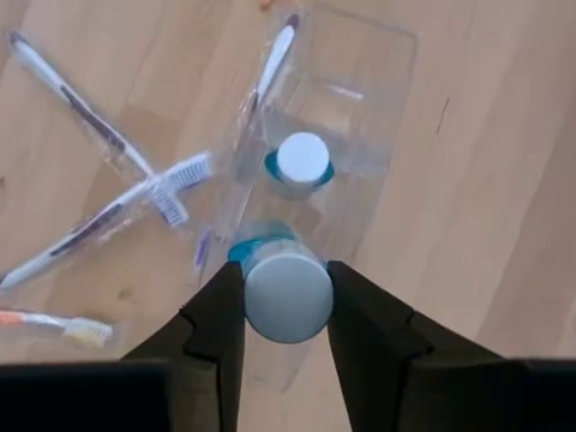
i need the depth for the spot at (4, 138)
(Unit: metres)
0.256
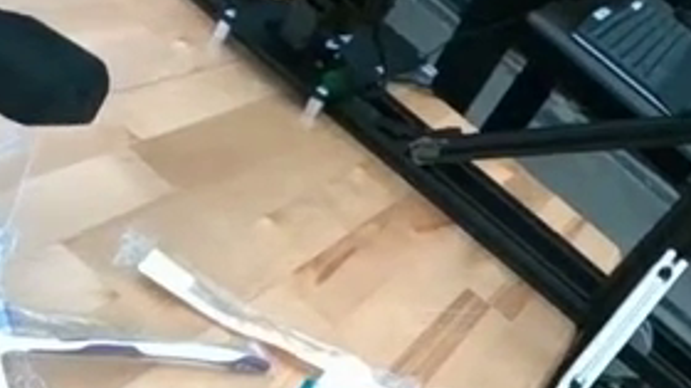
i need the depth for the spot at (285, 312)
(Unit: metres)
0.538
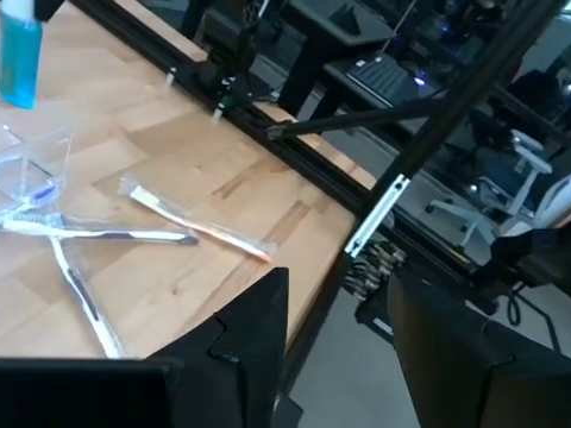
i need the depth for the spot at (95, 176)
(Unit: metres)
0.465
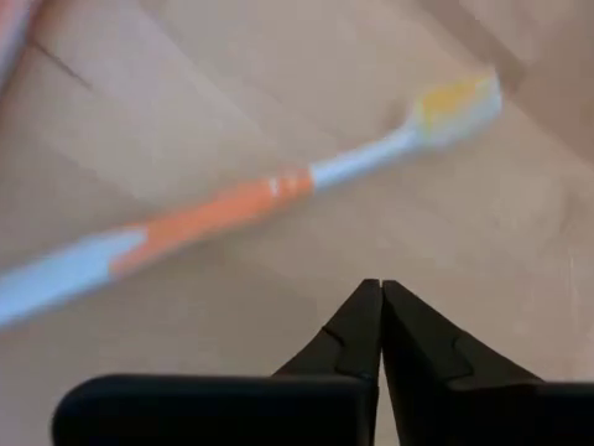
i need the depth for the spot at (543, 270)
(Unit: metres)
0.146
